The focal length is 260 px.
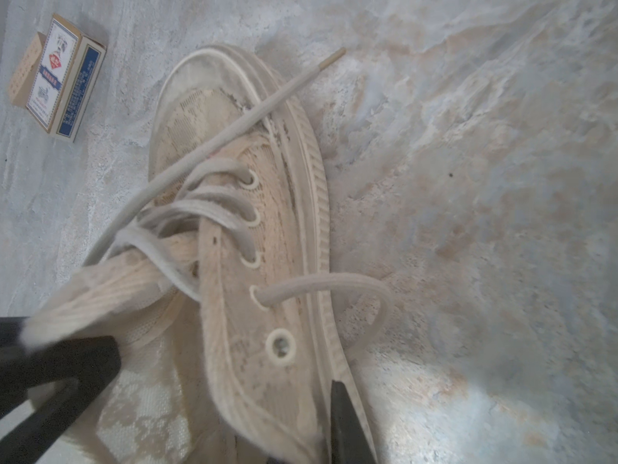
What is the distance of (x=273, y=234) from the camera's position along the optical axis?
11.2cm

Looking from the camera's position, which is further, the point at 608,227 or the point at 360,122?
the point at 360,122

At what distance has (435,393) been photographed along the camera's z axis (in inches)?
4.79

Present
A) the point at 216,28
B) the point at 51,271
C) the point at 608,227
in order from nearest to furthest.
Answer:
1. the point at 608,227
2. the point at 216,28
3. the point at 51,271

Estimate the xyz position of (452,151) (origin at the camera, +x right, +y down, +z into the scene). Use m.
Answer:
(0.072, -0.037, 0.129)

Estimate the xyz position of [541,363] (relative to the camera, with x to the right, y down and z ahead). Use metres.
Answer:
(0.101, 0.053, 0.105)

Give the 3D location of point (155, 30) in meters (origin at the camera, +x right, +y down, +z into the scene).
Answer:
(-0.129, -0.157, 0.233)

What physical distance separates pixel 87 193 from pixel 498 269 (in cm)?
34.2

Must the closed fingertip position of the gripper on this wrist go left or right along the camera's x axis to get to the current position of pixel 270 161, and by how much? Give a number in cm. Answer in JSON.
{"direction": "left", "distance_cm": 2.3}

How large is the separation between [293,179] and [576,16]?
14.0 cm

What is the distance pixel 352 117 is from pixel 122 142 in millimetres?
215

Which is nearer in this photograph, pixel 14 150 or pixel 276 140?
pixel 276 140

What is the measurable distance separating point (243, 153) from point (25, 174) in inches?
14.52

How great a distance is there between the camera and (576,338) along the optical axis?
10.1 cm

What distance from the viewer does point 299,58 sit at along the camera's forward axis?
170mm

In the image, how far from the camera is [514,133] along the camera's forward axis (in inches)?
4.67

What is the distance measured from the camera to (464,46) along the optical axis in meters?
0.131

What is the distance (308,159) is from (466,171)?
79 millimetres

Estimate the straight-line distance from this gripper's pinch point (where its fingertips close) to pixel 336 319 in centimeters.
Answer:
5.6

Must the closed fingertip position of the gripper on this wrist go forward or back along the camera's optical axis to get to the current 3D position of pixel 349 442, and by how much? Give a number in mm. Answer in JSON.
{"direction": "back", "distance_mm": 28}

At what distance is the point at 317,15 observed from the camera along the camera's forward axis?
0.552 feet

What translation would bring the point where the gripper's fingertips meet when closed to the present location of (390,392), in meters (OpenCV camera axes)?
(0.038, 0.023, 0.038)

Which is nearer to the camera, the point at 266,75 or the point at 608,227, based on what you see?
the point at 608,227

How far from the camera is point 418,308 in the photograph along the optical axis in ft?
0.422

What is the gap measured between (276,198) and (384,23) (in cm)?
11.4

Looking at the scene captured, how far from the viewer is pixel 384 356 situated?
0.134 metres

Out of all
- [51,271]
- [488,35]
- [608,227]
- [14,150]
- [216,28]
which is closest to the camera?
[608,227]
